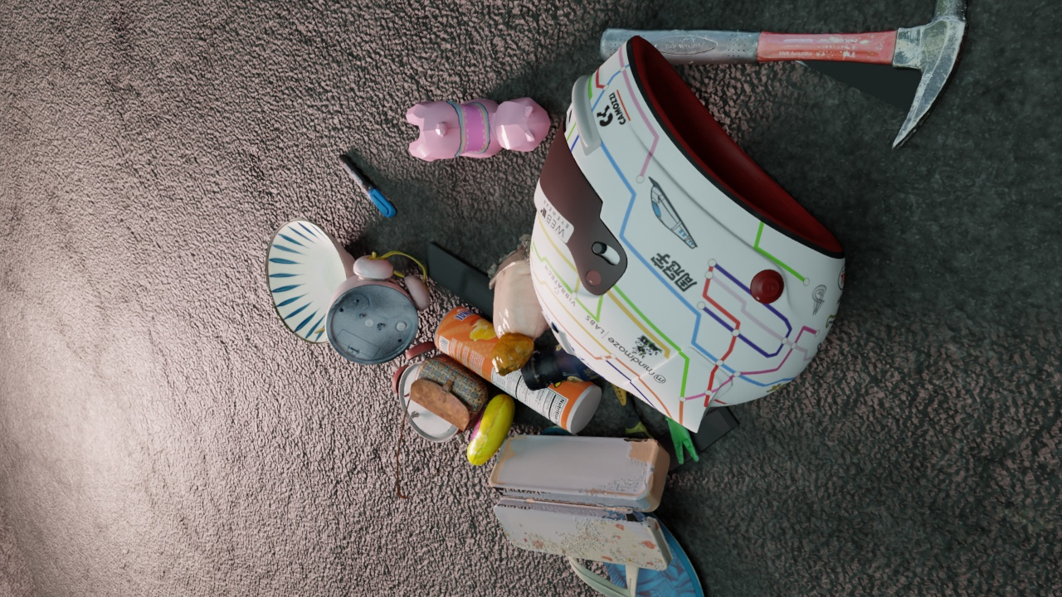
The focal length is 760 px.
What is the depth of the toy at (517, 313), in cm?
84.9
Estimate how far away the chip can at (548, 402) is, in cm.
91.4
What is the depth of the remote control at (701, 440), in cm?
82.9
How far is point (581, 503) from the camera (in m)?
0.81
